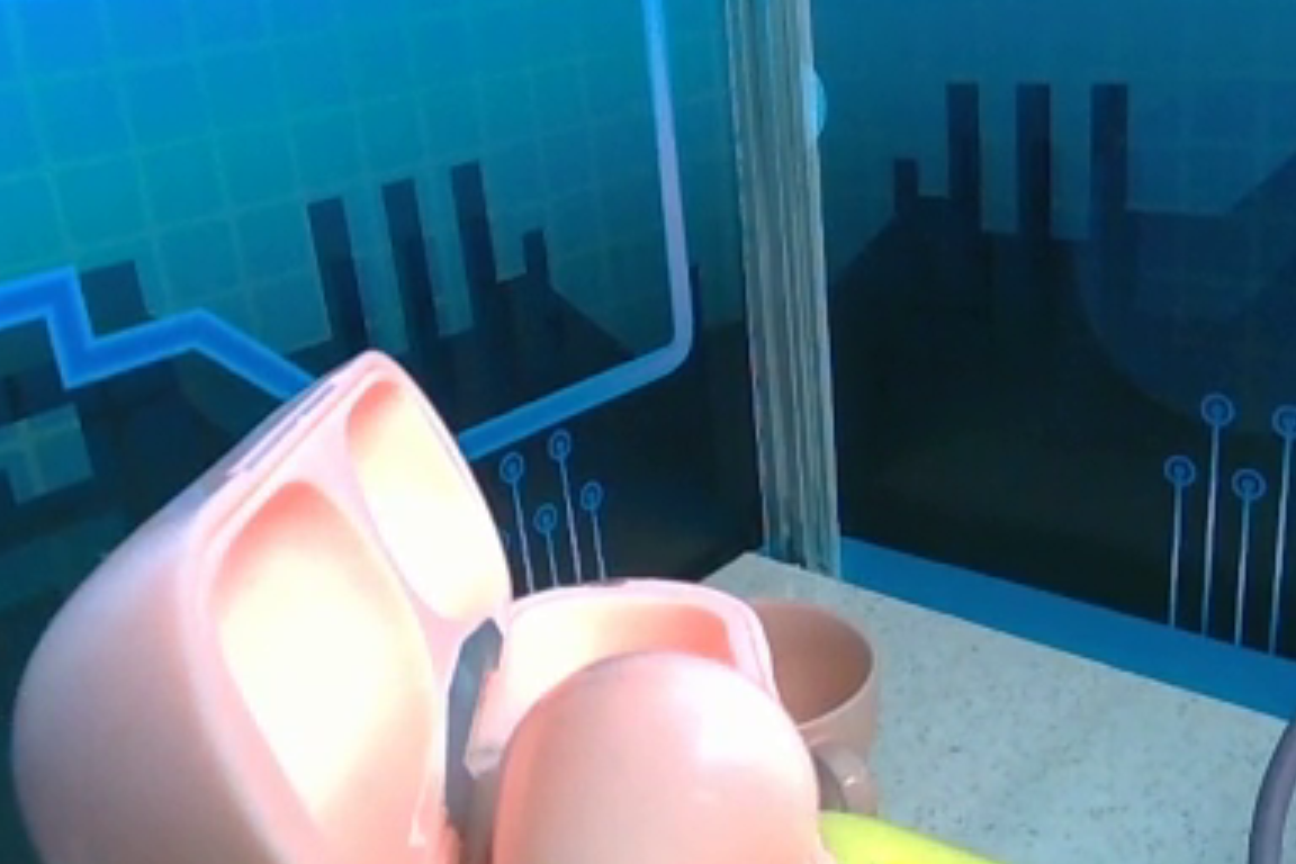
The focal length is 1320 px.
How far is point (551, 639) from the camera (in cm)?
9.7
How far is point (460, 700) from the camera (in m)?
0.08
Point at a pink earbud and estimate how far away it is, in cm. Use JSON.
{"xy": [656, 798], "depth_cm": 6.1}
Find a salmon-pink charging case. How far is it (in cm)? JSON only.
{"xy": [234, 764], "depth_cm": 4.9}
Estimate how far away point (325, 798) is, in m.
0.06
